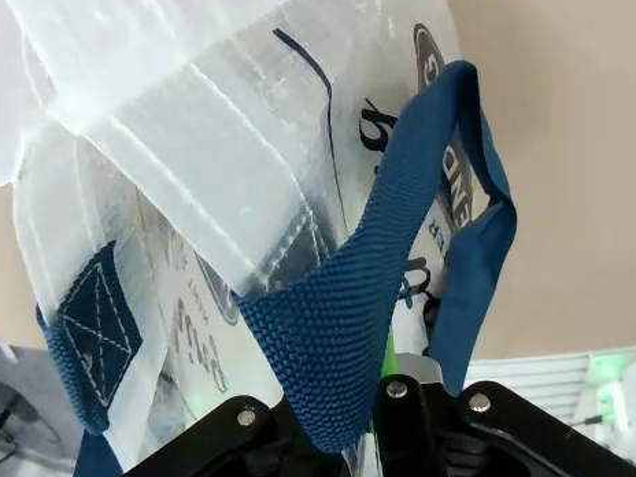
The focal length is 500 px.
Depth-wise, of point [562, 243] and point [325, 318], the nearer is point [325, 318].
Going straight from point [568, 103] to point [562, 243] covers 11.7 cm.
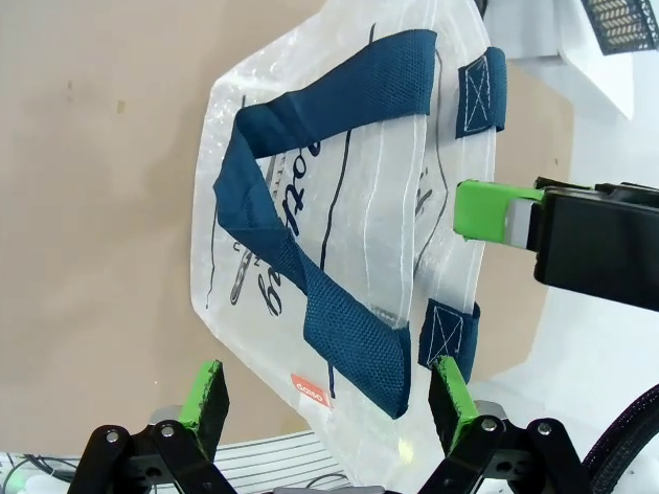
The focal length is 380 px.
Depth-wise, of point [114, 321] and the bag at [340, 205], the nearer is the bag at [340, 205].
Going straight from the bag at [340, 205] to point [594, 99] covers 138.2 cm.
